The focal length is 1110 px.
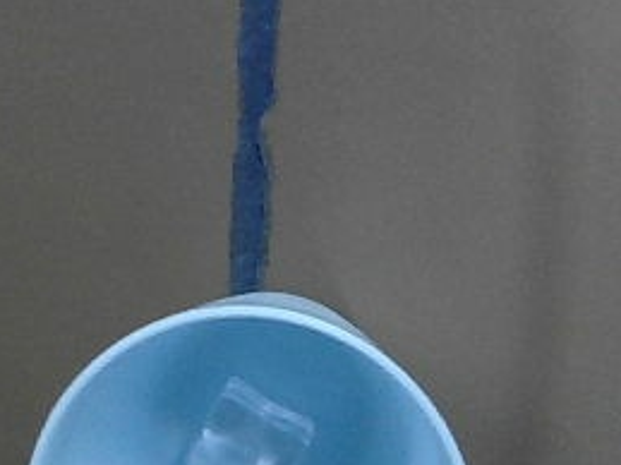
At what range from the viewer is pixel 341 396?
266mm

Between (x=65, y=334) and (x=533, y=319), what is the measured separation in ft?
0.370

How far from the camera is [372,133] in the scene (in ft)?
0.873

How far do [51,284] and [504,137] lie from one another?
0.379 feet

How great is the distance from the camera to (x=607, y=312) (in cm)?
26.9

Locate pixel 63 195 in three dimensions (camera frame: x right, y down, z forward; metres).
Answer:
(-0.061, -0.009, 0.270)

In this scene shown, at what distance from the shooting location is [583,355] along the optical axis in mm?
270

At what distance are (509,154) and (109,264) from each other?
0.328 ft

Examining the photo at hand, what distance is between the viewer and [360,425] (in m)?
0.263

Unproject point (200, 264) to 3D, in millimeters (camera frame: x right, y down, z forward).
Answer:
(-27, 8, 271)

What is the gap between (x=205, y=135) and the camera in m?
0.267

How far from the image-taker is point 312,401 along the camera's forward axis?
0.879 ft

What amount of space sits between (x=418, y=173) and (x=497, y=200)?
0.019 metres

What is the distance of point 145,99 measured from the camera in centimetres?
26.7

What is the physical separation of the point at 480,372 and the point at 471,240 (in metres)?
0.031

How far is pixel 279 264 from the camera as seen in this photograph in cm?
27.0

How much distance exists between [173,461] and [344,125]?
0.290ft

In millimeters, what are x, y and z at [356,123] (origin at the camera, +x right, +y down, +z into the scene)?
(11, -26, 266)
